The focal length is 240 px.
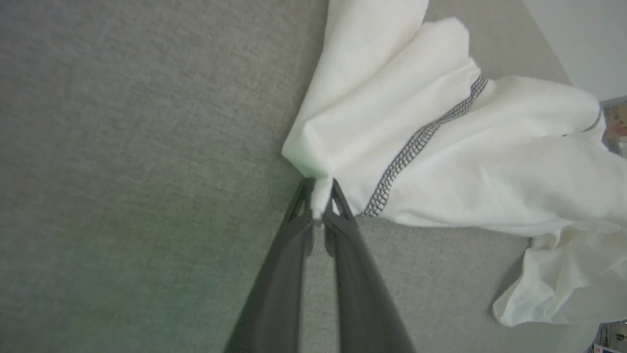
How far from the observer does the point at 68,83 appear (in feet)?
0.255

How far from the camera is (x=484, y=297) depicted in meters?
0.190

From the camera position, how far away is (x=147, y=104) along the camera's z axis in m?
0.088

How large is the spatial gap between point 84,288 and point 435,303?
0.638 ft

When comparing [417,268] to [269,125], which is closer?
[269,125]

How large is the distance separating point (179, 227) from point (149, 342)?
0.050m

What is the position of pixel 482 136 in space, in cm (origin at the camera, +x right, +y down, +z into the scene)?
(10.7, -1.9, 14.9)

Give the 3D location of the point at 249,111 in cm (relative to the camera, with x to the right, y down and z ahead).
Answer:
(-2.8, -2.5, 10.4)

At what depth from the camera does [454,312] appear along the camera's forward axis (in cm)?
17.4

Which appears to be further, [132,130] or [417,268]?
[417,268]

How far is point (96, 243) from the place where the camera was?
83mm

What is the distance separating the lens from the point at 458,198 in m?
0.143

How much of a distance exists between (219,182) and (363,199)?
0.220 feet

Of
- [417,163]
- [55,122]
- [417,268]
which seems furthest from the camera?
[417,268]

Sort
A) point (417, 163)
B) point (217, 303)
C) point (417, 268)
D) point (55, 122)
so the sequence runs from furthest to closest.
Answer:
point (417, 268) → point (417, 163) → point (217, 303) → point (55, 122)

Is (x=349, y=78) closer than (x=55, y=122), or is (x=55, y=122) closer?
(x=55, y=122)

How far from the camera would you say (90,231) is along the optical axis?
82 millimetres

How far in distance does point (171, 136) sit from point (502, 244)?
0.834ft

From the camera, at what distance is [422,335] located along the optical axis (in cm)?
16.1

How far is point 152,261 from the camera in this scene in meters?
0.091

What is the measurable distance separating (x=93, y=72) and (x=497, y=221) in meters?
0.224

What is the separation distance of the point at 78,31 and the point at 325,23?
10.1 cm

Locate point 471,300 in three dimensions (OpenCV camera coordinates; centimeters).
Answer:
(12.5, 10.6, 18.3)
